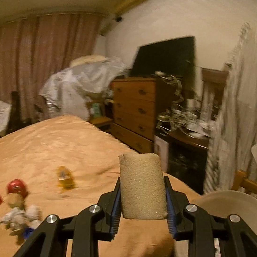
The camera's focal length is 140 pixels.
the tan sponge near (141, 187) width across: 3 centimeters
real distance the tan sponge near (141, 187) to the white bin near (237, 210): 40 centimeters
which nearer the cluttered dark side table near (184, 142) vs the orange bed near (48, 156): the orange bed
depth of the yellow wrapper near (64, 177): 40 centimeters
